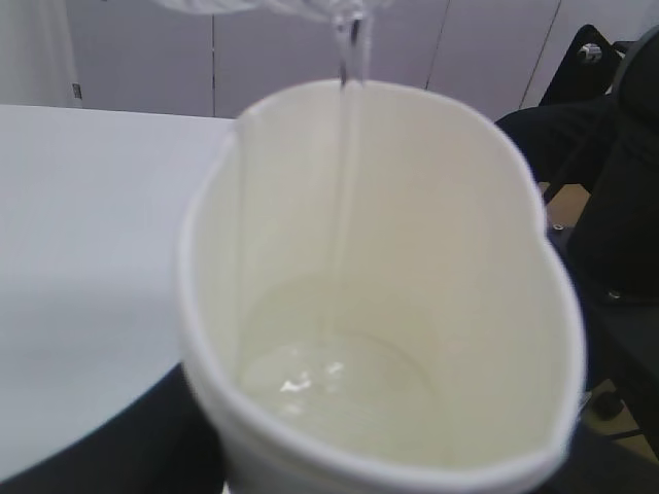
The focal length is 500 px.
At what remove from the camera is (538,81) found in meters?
1.732

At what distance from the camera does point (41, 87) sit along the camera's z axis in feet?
3.965

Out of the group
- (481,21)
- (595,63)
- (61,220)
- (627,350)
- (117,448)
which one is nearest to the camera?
(117,448)

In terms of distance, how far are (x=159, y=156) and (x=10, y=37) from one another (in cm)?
83.5

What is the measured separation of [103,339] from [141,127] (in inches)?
10.64

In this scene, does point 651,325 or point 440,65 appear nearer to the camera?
point 651,325

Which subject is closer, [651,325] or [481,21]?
[651,325]

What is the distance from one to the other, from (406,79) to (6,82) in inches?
43.53

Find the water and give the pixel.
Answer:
(350,122)

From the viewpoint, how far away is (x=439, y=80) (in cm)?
166.9

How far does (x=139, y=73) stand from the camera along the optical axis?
4.809ft

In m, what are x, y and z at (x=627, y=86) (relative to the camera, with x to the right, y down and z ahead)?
(0.165, -0.080, 0.283)

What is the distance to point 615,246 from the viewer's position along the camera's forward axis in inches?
12.47

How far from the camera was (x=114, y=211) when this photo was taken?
1.267ft

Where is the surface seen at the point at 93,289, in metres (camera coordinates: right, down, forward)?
(-0.148, 0.037, 0.319)

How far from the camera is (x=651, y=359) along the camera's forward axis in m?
0.283

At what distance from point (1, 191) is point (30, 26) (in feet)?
3.127

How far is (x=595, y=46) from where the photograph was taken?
124.9cm
